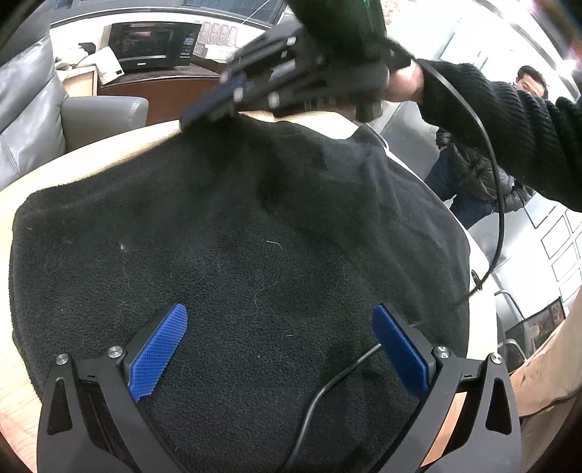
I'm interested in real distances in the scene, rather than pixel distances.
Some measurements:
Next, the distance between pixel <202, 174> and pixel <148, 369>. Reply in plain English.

Measured point to point, pixel <202, 174> and pixel <148, 369> are 16.9 centimetres apart.

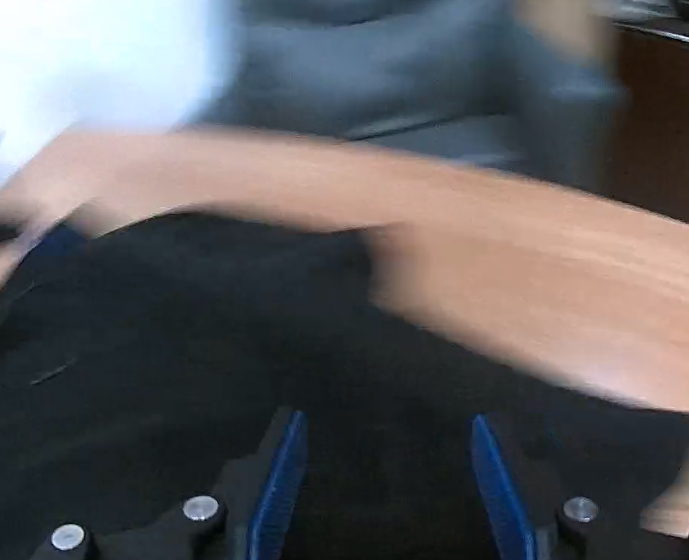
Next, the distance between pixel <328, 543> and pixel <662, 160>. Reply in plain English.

Measured point to point, pixel <328, 543> and pixel <662, 160> are 103.3 centimetres apart.

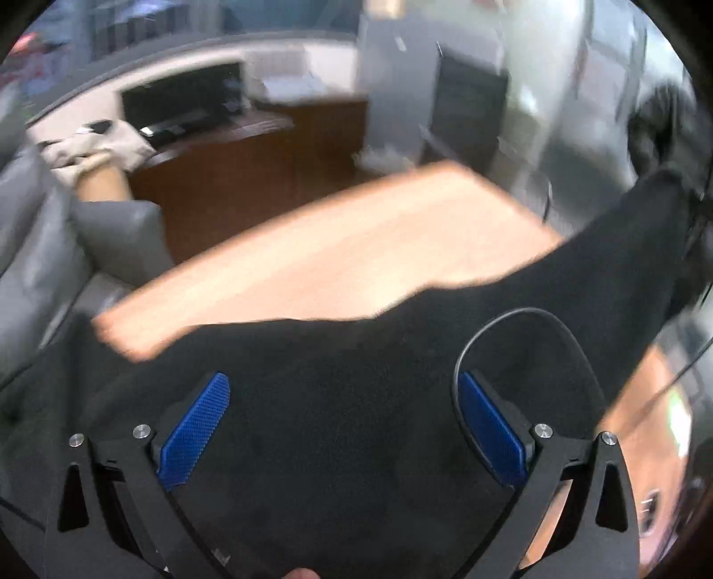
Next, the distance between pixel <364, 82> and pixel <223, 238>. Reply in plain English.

Measured point to point, pixel <364, 82> and pixel <223, 238> are 127.6 centimetres apart.

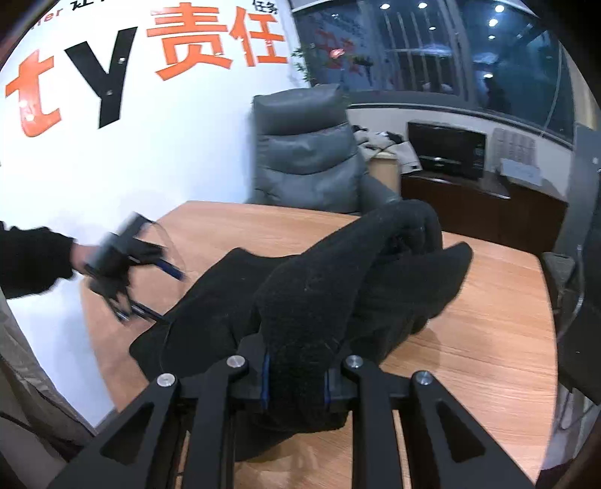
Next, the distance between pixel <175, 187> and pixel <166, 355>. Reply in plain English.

Measured point to point, pixel <175, 187> and pixel <166, 355> are 92.2 centimetres apart.

